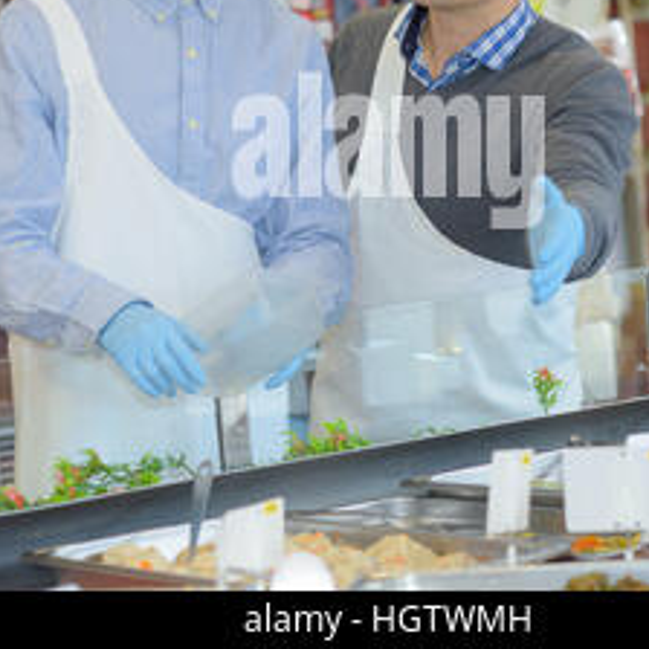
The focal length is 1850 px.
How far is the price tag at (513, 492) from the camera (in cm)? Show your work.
Endpoints: (512, 449), (507, 535)
Real size ≈ 8.3 cm
Size in pixels = √((512 − 507)² + (535 − 449)²) = 86 px
Depth = focal length × real size / size in pixels = 1850 × 8.3 / 86 = 178.5 cm
